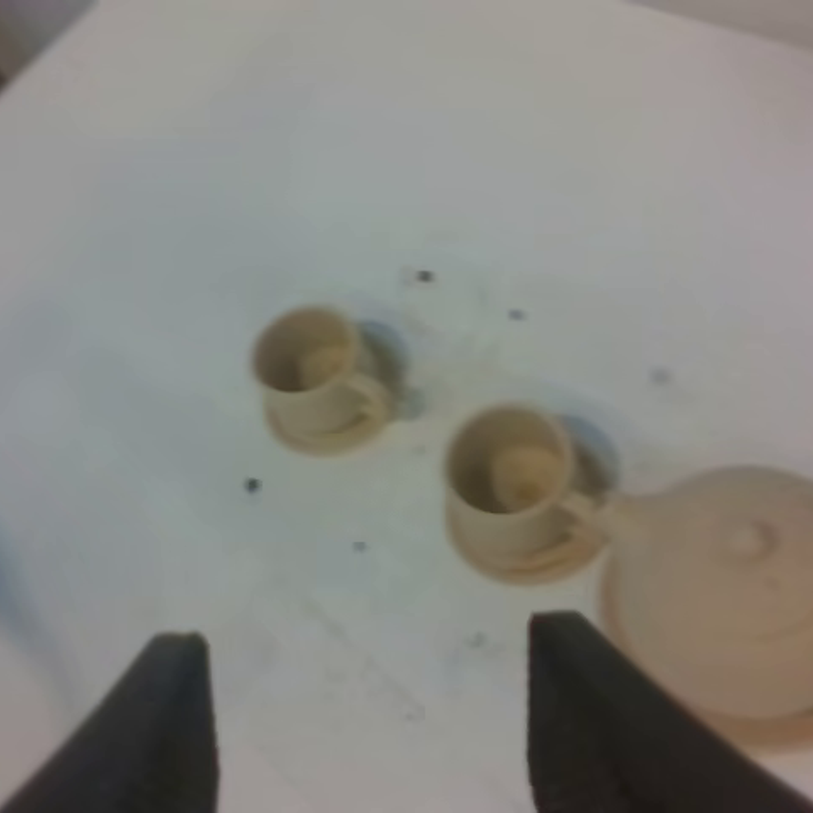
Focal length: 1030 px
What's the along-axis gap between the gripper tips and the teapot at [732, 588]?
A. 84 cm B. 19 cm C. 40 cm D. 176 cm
B
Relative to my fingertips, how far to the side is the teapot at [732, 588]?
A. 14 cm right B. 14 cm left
A
